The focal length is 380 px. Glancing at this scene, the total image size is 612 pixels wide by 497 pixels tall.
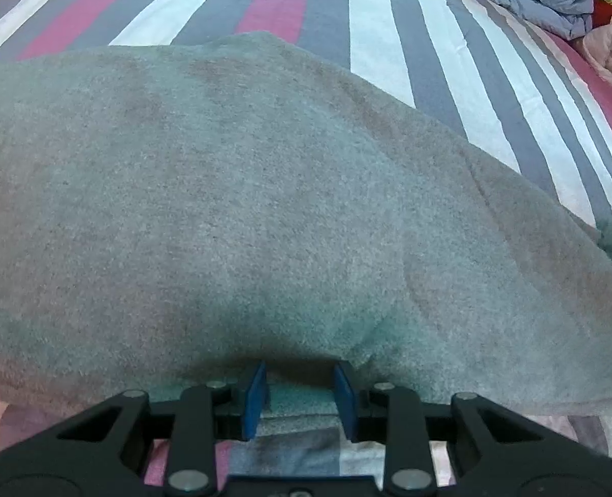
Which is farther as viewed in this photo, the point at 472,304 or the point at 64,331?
the point at 472,304

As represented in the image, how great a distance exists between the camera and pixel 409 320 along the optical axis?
16.3 centimetres

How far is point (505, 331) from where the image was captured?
6.82 inches

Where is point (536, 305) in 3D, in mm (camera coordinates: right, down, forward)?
(131, 30, 186)

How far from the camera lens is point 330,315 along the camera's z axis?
0.158 metres

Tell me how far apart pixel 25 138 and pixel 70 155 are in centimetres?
4.1

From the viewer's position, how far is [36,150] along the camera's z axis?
6.74 inches

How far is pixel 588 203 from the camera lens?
299 mm

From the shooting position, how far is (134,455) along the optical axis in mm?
68

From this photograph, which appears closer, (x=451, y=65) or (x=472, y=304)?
(x=472, y=304)

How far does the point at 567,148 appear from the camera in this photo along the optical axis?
338 millimetres

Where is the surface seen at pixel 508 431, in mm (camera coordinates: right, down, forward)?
(49, 42, 73)

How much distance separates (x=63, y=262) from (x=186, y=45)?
0.195m

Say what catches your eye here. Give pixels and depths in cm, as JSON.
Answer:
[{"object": "bedsheet", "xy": [376, 29], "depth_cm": 33.9}]

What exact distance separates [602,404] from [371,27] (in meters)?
0.386

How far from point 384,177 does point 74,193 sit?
16.1cm

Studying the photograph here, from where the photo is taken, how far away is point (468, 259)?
0.187 m

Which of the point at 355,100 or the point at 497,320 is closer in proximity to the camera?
the point at 497,320
